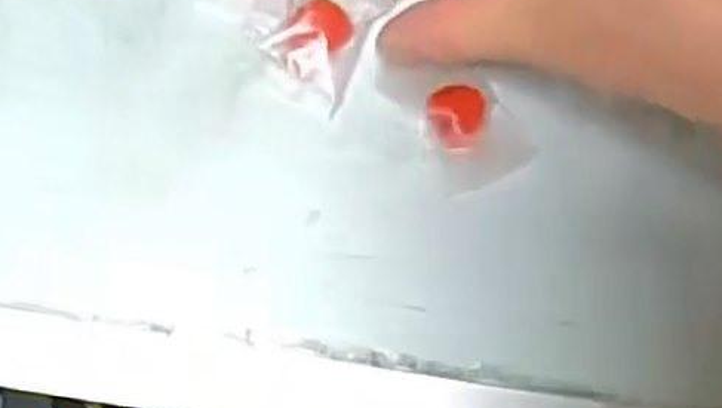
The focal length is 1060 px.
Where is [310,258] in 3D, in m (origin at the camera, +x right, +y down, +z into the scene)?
(-0.017, 0.018, 0.347)

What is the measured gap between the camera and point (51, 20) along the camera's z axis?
14.14 inches

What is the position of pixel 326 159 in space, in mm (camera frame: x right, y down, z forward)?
(-11, -14, 351)

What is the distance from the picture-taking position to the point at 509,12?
0.989 ft

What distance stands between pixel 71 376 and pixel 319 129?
113 mm

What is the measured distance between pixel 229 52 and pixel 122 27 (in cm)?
3.8

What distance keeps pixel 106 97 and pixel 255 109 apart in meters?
0.050

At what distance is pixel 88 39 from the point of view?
35.8cm

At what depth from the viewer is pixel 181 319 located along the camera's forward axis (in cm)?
34.1

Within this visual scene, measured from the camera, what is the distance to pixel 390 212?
1.148 ft

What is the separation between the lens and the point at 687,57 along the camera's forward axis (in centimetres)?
26.6

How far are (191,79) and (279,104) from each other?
3.1 cm

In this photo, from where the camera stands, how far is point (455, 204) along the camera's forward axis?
34.9 cm

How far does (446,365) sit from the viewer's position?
0.340 metres

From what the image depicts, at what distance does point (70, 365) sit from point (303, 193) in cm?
9.3

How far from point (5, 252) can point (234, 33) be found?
0.345ft

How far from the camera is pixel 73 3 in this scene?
36.0 centimetres

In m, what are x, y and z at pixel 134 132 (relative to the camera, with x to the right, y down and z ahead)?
(-0.075, -0.023, 0.352)
